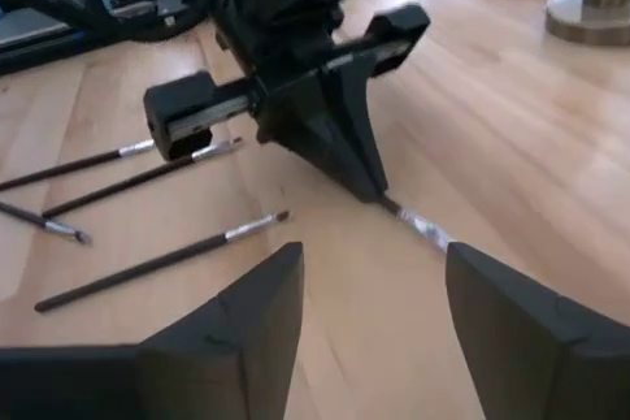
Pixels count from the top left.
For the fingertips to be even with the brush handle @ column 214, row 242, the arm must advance 0.115 m.
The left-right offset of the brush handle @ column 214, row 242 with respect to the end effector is 0.081 m left.
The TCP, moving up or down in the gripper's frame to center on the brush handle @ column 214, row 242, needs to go 0.056 m down.
